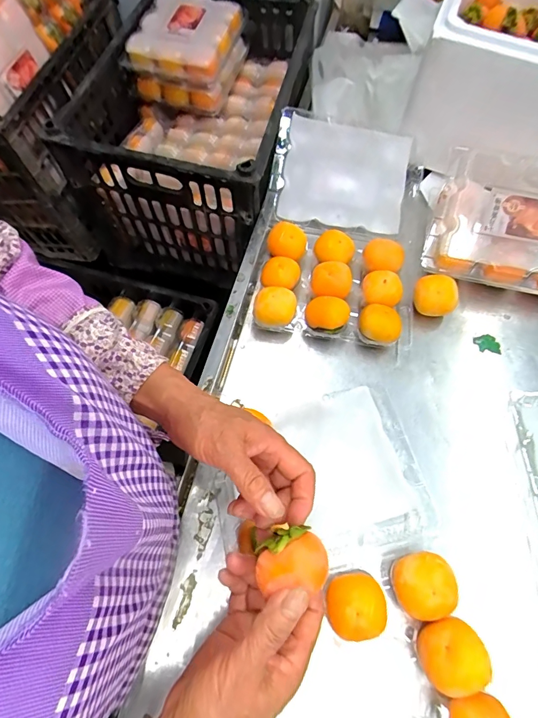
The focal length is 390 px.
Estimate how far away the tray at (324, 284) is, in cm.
53.2
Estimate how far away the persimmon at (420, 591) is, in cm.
36.7
